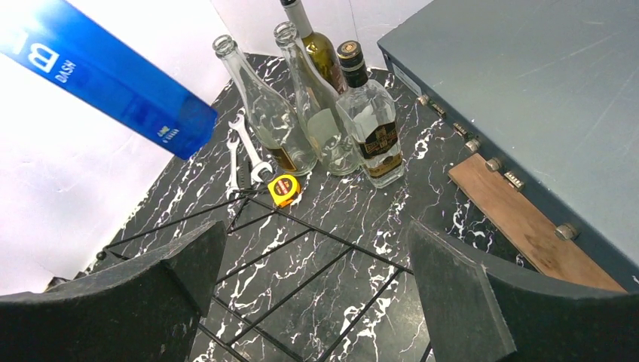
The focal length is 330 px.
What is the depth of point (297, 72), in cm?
45.1
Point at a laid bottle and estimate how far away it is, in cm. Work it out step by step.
Location: (271, 115)
Opposite edges: (246, 114), (280, 96)
Size in the image = √((280 − 246)² + (114 − 96)²) = 38 px
Actual size ≈ 6.2 cm
Depth = focal length × actual size / size in the image = 330 × 6.2 / 38 = 53.8 cm
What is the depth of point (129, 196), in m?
0.789
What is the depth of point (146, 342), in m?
0.082
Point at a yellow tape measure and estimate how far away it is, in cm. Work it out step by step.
Location: (285, 188)
Opposite edges: (272, 196), (298, 183)
Size in the image = √((298 − 272)² + (196 − 183)²) = 29 px
Actual size ≈ 5.8 cm
Depth = focal length × actual size / size in the image = 330 × 5.8 / 29 = 66.0 cm
